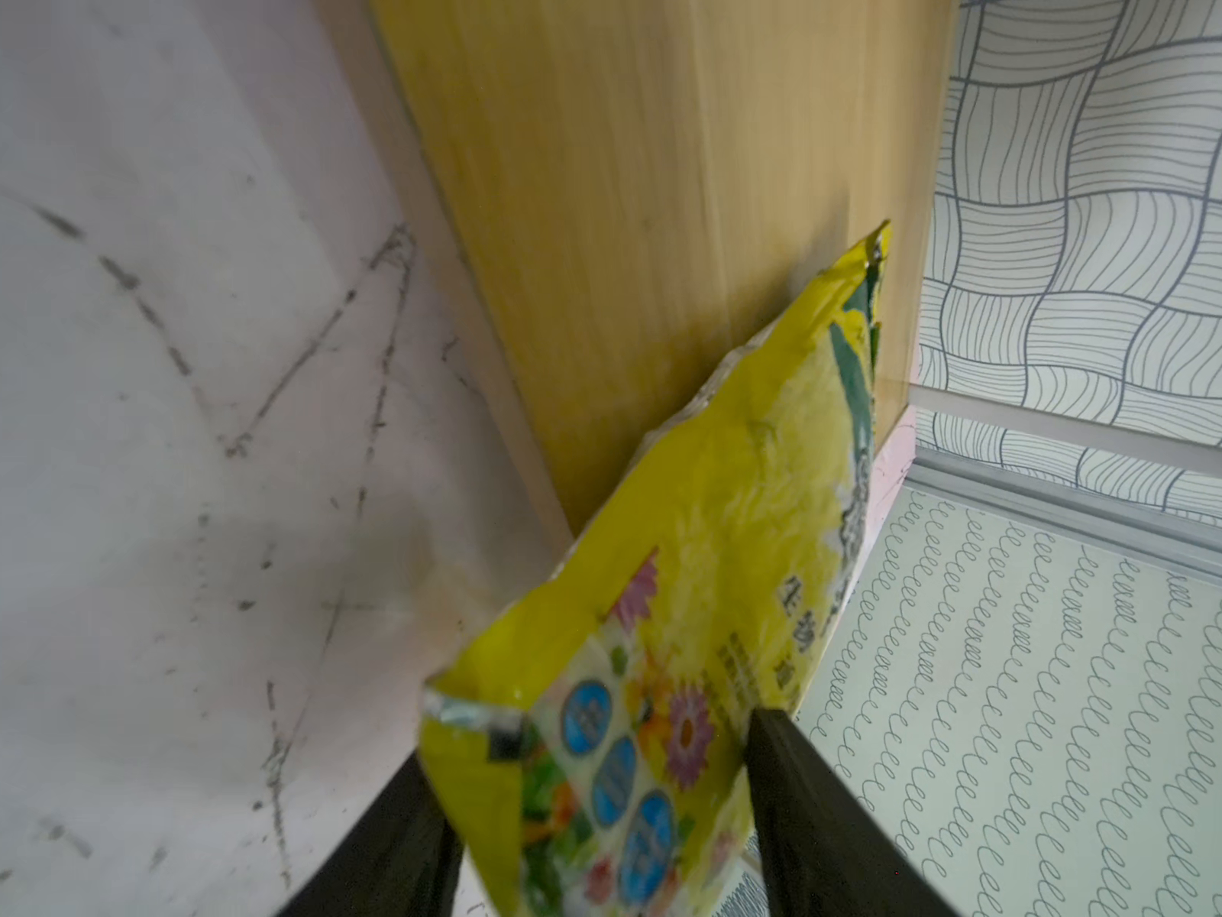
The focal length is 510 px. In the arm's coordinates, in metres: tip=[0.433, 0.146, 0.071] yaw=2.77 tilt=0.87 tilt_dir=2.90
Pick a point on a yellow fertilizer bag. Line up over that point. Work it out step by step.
Yellow fertilizer bag: pixel (714, 571)
Going straight down, the gripper lands at: (609, 741)
Offset right in the picture: about 0.015 m
Offset up in the picture: about 0.031 m
Picture right, in the arm's axes = (cos(yaw), sin(yaw)) = (cos(2.77), sin(2.77)) = (-0.932, 0.363)
Picture up, in the arm's axes = (-sin(yaw), cos(yaw)) = (-0.363, -0.932)
Move = offset right * picture right + offset up * picture up = 0.015 * (-0.932, 0.363) + 0.031 * (-0.363, -0.932) = (-0.025, -0.023) m
New position = tip + move = (0.433, 0.146) + (-0.025, -0.023) = (0.408, 0.123) m
Distance to move = sqrt((-0.025)^2 + (-0.023)^2) = 0.034 m
Lined up before moving (within 0.02 m)? 0.034 >= 0.02, so no
